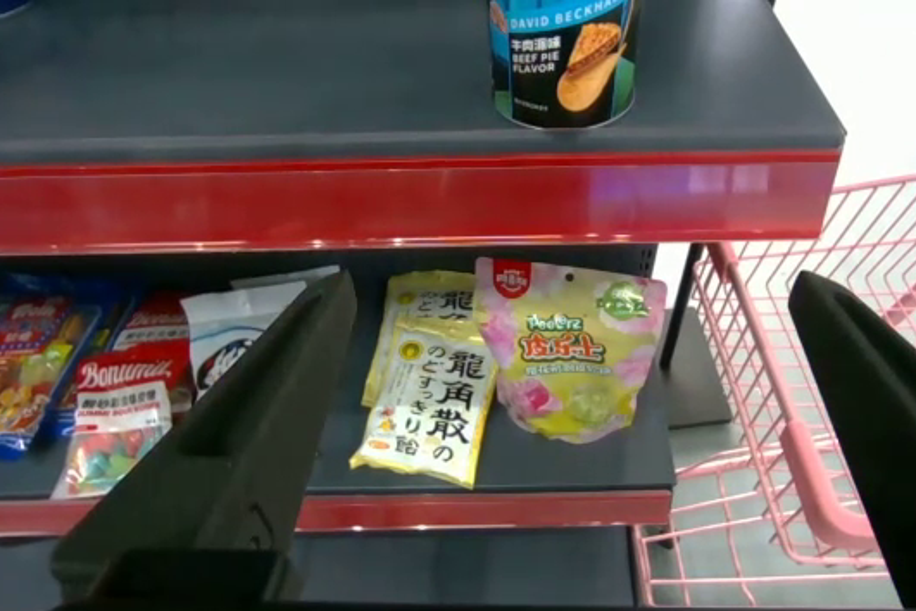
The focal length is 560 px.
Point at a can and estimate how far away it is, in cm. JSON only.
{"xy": [564, 42], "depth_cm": 22.4}
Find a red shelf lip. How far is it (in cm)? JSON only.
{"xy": [380, 511], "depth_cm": 59.5}
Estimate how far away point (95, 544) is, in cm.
6.3
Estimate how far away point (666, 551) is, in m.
1.001
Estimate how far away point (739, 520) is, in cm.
104.1
